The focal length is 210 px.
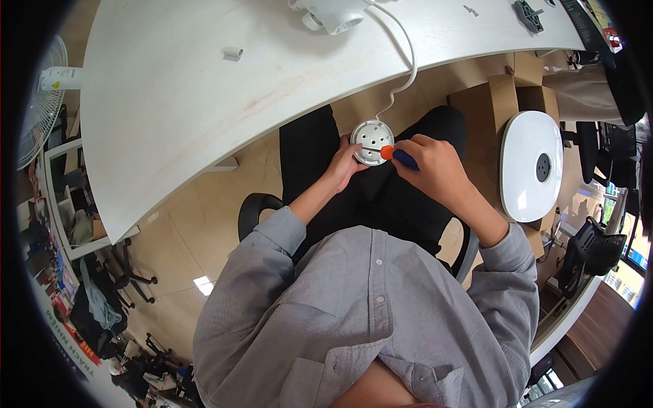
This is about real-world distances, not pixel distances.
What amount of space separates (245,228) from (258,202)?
67 millimetres

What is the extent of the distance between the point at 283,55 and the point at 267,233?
0.310 m

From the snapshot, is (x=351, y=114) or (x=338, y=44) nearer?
(x=338, y=44)

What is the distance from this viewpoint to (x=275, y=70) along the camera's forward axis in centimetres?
18.9

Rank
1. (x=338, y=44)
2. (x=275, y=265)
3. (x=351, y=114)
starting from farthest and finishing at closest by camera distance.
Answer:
(x=351, y=114) → (x=275, y=265) → (x=338, y=44)

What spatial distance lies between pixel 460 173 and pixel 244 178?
0.939 meters

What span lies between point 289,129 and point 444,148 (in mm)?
348

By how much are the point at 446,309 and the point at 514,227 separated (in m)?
0.199

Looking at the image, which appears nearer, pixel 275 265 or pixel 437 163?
pixel 437 163

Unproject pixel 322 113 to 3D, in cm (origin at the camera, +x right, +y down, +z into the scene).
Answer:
(-3.6, -18.4, 48.5)

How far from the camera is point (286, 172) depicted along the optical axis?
501mm

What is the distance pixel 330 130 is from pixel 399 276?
37.1 centimetres

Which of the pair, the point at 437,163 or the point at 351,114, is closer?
the point at 437,163

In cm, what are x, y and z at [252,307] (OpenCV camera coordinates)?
(-11.6, 16.3, 23.7)

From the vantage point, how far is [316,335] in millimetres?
204

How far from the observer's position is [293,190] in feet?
1.674

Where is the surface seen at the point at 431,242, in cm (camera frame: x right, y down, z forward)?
(25.5, 14.2, 50.9)

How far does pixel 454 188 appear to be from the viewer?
0.269m

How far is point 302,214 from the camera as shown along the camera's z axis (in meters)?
0.420

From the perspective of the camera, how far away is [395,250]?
0.367 meters

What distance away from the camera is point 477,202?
10.51 inches

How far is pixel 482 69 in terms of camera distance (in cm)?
82.1

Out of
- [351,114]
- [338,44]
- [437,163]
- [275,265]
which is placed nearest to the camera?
[338,44]
